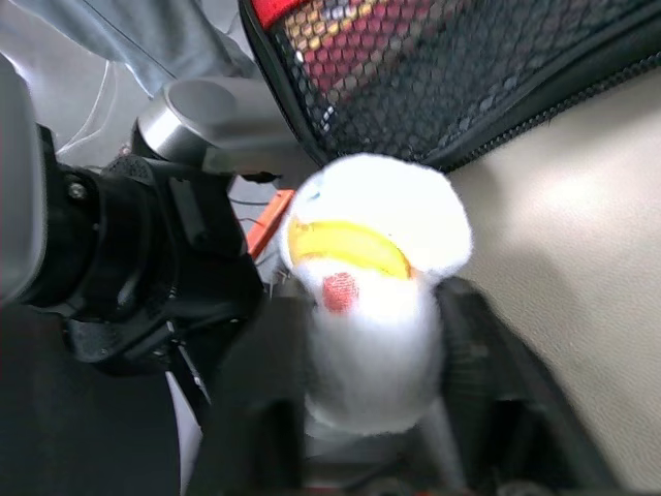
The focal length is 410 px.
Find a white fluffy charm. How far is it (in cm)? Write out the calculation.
Pixel: (375, 229)
Opposite edges: (332, 426), (395, 159)
Size in the image = sqrt((395 - 332)^2 + (426 - 159)^2) = 274 px
True size ≈ 6.0 cm
Distance = focal length * true size / size in the image = 410 * 6.0 / 274 = 9.0 cm
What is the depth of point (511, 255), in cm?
11.3
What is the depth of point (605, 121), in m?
0.105
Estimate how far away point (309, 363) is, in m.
0.085
